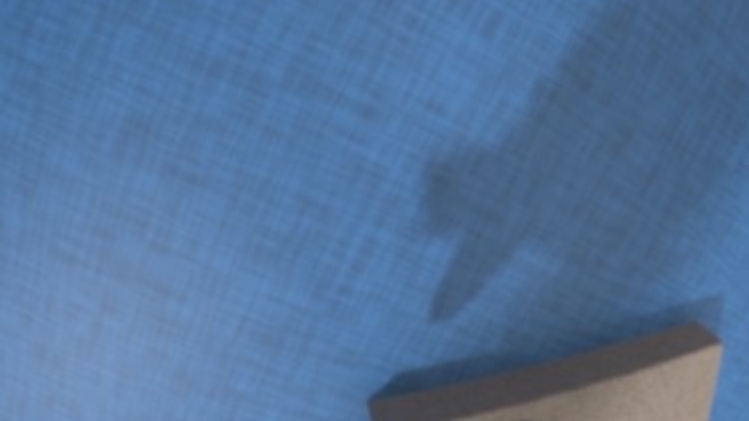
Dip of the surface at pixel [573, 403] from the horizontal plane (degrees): 0
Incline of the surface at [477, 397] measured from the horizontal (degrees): 90
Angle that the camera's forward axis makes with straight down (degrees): 17
